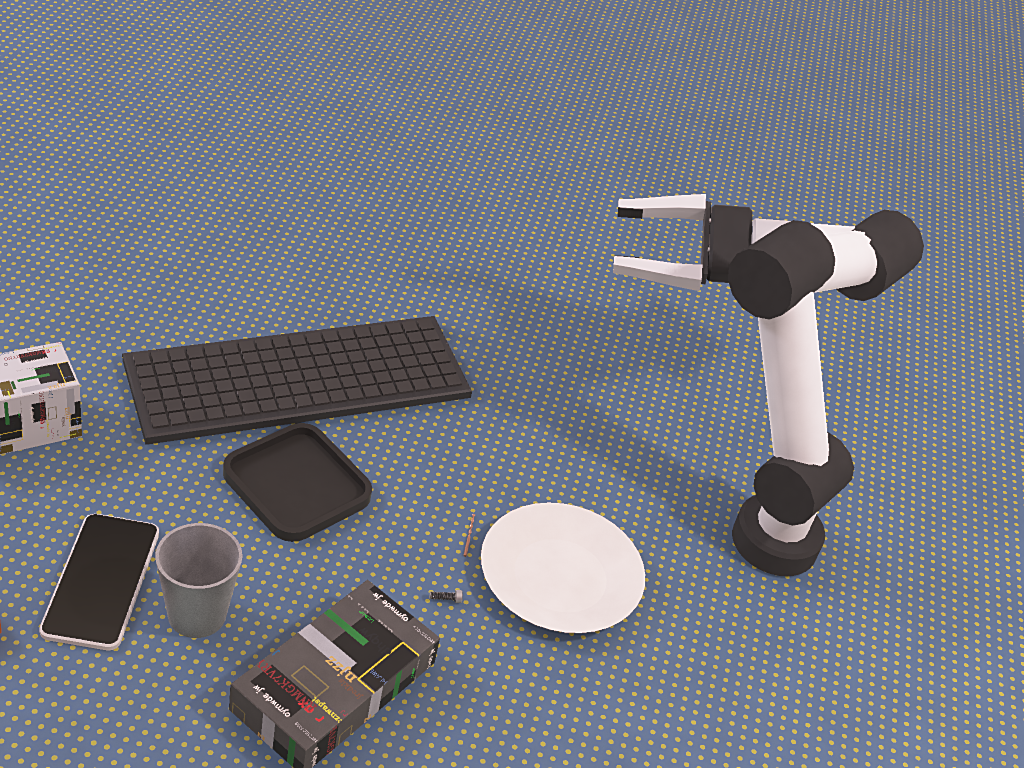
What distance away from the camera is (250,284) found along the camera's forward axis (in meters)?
1.68

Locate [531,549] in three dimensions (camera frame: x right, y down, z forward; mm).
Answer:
(20, 167, 1443)

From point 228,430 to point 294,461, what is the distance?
0.08 metres

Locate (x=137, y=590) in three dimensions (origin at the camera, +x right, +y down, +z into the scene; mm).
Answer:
(-346, 191, 1321)

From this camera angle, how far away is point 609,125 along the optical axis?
206.8 centimetres

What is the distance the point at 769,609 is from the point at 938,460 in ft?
1.13

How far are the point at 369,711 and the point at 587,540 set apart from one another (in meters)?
0.31

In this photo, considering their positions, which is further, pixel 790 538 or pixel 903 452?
pixel 903 452

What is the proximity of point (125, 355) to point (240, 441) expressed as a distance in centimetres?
16.6

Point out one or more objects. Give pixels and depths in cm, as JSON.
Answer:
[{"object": "bolt", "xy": [447, 596], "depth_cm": 137.6}, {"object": "keyboard", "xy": [291, 378], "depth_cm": 154.7}]

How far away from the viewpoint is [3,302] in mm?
1582

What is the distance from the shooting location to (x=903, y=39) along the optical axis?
2431mm

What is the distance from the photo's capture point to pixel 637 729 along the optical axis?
131.0 cm

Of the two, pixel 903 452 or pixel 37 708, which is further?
pixel 903 452

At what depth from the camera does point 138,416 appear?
148.2 centimetres

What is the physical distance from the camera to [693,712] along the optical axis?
133.5 centimetres

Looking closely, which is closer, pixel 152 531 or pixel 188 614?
pixel 188 614

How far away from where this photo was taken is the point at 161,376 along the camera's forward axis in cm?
151.5
